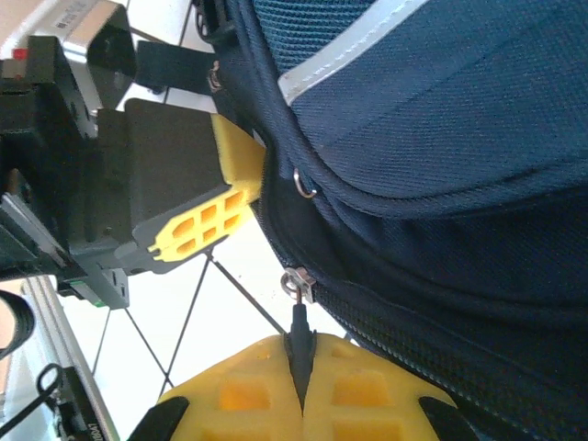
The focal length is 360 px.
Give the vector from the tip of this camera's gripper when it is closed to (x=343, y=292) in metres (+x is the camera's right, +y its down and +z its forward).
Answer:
(0.012, -0.015, 0.011)

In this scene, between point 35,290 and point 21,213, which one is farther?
point 35,290

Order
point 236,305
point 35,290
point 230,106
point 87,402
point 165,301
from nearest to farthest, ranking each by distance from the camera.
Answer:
1. point 230,106
2. point 236,305
3. point 165,301
4. point 87,402
5. point 35,290

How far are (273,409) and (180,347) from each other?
0.20 meters

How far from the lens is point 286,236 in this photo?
11.8cm

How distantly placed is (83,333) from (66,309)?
0.06m

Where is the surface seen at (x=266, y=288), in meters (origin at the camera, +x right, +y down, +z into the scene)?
(-0.014, 0.032, 0.184)

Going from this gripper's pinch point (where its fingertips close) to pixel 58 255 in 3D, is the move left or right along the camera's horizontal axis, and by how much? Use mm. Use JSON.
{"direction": "left", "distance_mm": 81}

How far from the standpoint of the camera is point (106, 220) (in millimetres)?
121

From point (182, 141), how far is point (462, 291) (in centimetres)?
10.6

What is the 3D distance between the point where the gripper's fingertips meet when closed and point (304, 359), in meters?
0.02

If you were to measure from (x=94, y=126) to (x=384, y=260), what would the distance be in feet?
0.42

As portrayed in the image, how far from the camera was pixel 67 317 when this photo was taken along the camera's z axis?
1.290 feet

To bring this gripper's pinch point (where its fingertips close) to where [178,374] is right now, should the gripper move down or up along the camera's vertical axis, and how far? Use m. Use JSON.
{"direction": "down", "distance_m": 0.065}

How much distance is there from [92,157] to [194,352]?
0.14 m

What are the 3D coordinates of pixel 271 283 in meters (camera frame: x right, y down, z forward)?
(-0.011, 0.029, 0.182)

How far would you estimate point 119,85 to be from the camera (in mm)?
193

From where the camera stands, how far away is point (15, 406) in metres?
0.54

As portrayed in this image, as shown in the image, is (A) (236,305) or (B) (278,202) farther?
(A) (236,305)

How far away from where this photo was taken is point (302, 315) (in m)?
0.09

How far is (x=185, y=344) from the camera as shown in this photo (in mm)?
235

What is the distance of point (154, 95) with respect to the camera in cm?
26.0

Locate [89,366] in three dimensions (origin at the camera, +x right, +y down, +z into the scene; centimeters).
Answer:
(-19.7, 13.7, 34.8)

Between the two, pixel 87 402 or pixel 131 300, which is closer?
pixel 131 300

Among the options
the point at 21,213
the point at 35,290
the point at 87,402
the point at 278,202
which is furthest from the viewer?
the point at 35,290

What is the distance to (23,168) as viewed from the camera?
0.349ft

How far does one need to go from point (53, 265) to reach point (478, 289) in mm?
134
